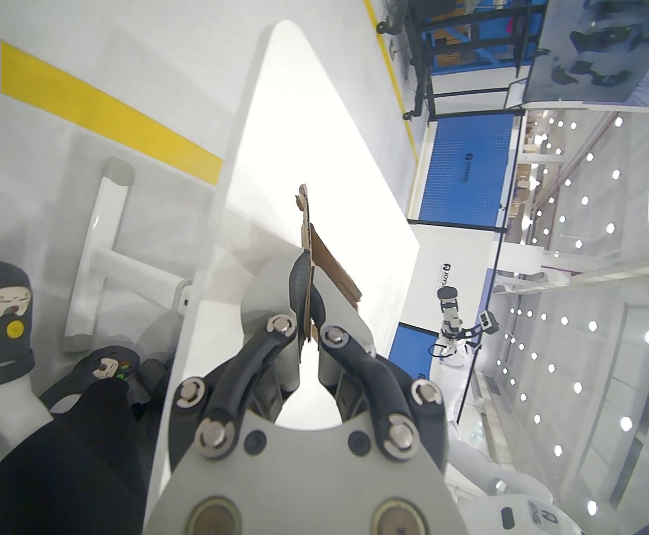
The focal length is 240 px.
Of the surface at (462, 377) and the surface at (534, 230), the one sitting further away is the surface at (534, 230).
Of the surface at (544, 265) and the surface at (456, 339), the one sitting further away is the surface at (544, 265).
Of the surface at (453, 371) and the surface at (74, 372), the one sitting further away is the surface at (453, 371).
